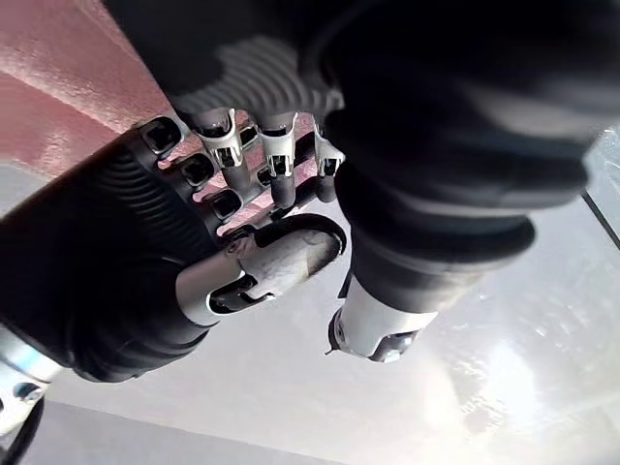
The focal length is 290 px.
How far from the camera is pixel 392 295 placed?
81 millimetres

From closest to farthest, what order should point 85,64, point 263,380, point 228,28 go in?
point 228,28 < point 85,64 < point 263,380

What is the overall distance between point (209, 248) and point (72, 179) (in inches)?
1.87

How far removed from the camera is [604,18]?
0.036 metres

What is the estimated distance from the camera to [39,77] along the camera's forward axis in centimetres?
22.0

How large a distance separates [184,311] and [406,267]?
0.066 m

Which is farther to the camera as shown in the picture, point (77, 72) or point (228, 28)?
point (77, 72)

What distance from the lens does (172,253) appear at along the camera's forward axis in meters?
0.101

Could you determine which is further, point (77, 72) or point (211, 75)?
point (77, 72)

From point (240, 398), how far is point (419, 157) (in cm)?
64.7

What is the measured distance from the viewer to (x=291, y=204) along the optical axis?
0.173 meters

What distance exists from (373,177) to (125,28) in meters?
0.063

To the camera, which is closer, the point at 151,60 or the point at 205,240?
the point at 151,60

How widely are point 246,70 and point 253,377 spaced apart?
0.567 meters

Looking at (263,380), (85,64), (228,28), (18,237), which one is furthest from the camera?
(263,380)

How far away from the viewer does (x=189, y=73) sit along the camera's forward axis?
0.070 m

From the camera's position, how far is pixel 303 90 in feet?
0.223

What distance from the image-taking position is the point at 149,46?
6.5 cm

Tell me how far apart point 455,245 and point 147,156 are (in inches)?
4.03

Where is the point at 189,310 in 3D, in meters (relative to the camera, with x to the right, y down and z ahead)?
(-0.039, 0.020, 0.090)

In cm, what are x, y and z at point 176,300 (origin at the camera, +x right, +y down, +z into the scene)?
(-4.3, 1.7, 9.0)

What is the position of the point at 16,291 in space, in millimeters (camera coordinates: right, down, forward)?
(-84, 13, 83)

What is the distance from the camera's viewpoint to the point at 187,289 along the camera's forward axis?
0.090m
